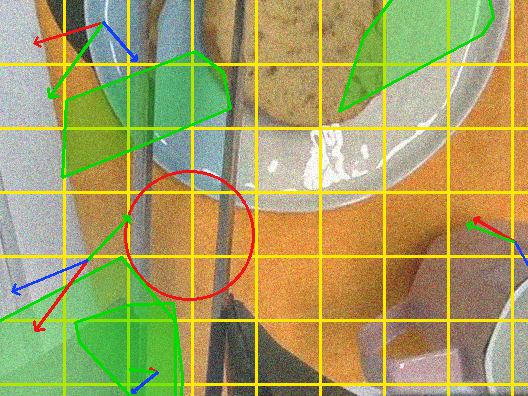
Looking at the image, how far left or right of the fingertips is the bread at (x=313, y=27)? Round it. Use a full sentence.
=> To be in line with the bread at (x=313, y=27), the fingertips should slide 0.06 meters right.
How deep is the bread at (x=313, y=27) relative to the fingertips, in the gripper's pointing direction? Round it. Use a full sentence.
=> For the fingertips to be even with the bread at (x=313, y=27), the arm must advance 0.14 meters.
